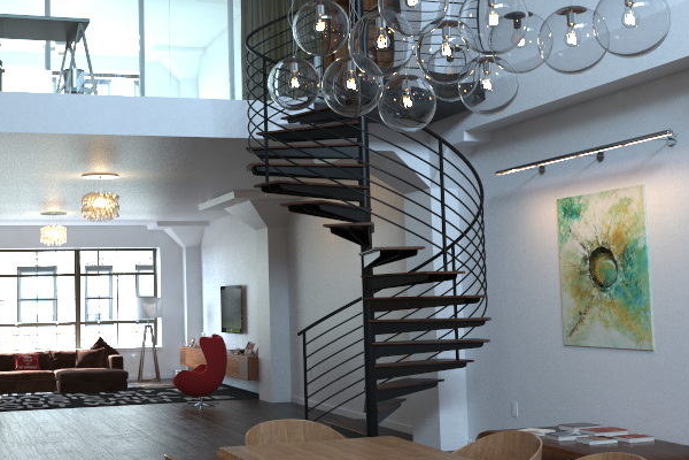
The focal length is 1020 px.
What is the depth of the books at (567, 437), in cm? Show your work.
Edge pixels: (545, 436), (588, 436)
Physical size ≈ 30.6 cm
Size in pixels = 588 − 545 = 43 px
Distance from the camera = focal length × physical size ÷ size in pixels = 1020 × 30.6 ÷ 43 = 725.9 cm
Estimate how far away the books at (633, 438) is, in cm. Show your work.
Edge pixels: (616, 438), (655, 438)
Physical size ≈ 27.2 cm
Size in pixels = 655 − 616 = 39 px
Distance from the camera = focal length × physical size ÷ size in pixels = 1020 × 27.2 ÷ 39 = 711.4 cm
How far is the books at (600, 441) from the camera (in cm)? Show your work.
Edge pixels: (576, 442), (617, 440)
Physical size ≈ 28.1 cm
Size in pixels = √((617 − 576)² + (442 − 440)²) = 41 px
Distance from the camera = focal length × physical size ÷ size in pixels = 1020 × 28.1 ÷ 41 = 699.1 cm
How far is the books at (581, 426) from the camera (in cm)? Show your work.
Edge pixels: (557, 427), (600, 424)
Physical size ≈ 32.6 cm
Size in pixels = √((600 − 557)² + (427 − 424)²) = 43 px
Distance from the camera = focal length × physical size ÷ size in pixels = 1020 × 32.6 ÷ 43 = 773.3 cm
